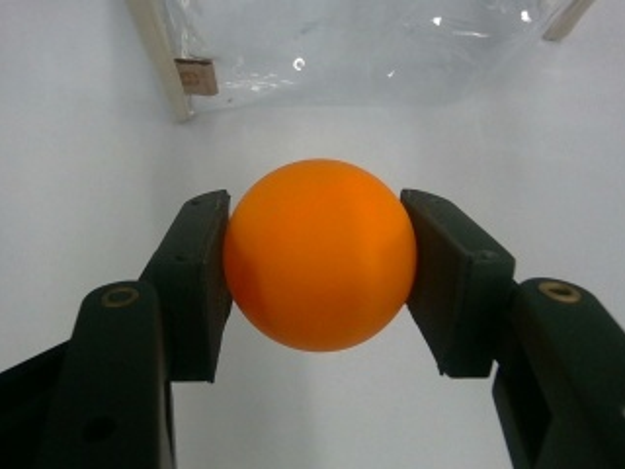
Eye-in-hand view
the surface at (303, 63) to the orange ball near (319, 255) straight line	20 cm.
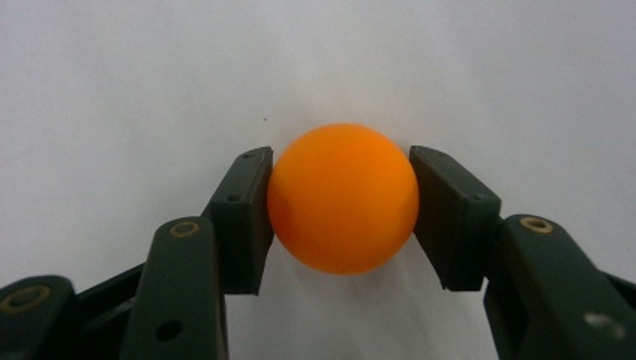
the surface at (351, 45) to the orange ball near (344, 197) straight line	6 cm.
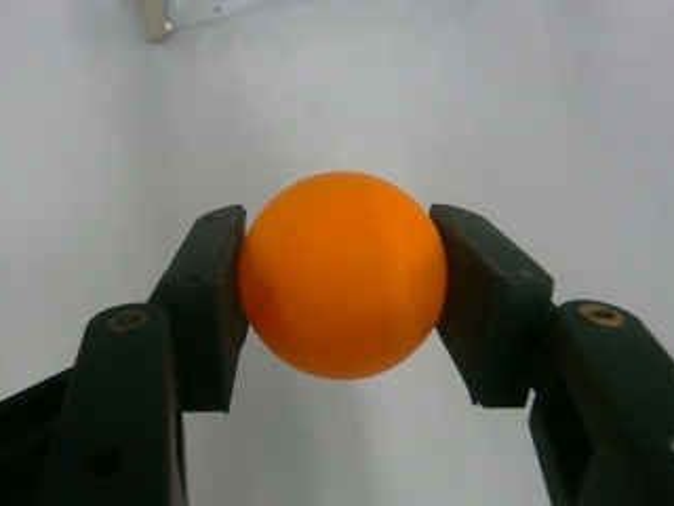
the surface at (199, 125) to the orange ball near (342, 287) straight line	15 cm.
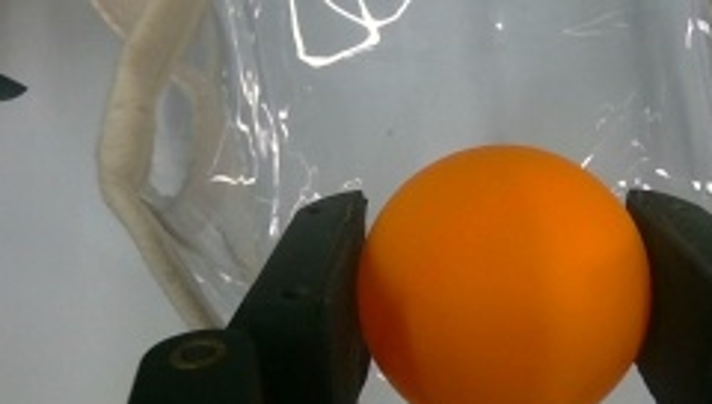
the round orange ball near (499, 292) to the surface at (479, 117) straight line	23 cm.
